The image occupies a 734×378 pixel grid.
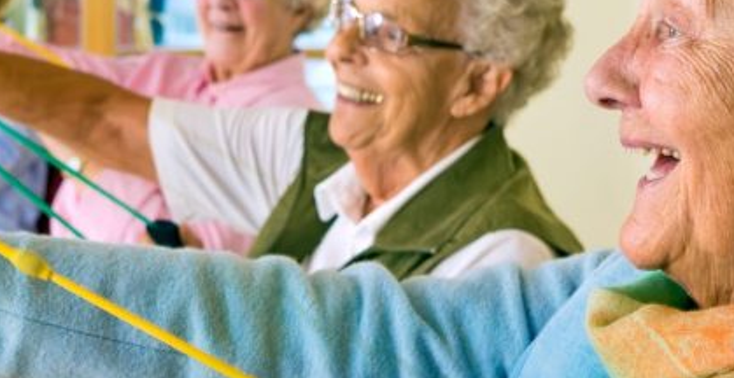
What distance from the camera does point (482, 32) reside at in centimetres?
210

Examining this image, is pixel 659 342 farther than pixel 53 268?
No

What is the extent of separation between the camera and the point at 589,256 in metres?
1.54

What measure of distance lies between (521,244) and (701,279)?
1.83 feet

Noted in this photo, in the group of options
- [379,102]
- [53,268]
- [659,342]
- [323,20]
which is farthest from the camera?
[323,20]

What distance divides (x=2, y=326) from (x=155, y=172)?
3.75 ft

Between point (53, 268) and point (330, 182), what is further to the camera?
point (330, 182)

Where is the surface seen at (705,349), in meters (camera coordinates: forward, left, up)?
(1.12, -0.22, -0.10)

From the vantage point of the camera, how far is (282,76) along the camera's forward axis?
2.89 meters

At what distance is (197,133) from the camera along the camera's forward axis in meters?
2.43

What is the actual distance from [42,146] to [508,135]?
3.70 feet

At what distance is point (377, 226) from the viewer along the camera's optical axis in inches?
77.8

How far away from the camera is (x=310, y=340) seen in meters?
1.47

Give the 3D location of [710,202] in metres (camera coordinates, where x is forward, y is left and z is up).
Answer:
(1.21, -0.24, -0.01)

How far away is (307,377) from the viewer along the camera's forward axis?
147 cm

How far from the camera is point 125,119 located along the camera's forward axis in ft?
8.07

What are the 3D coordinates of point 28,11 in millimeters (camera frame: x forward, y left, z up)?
(4390, 876, 462)

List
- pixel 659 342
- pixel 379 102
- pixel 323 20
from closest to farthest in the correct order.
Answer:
1. pixel 659 342
2. pixel 379 102
3. pixel 323 20

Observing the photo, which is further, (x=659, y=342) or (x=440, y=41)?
(x=440, y=41)

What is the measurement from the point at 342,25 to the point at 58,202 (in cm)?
95

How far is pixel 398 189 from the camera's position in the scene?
207cm

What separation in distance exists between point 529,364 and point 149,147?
116cm

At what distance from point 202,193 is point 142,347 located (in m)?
1.03
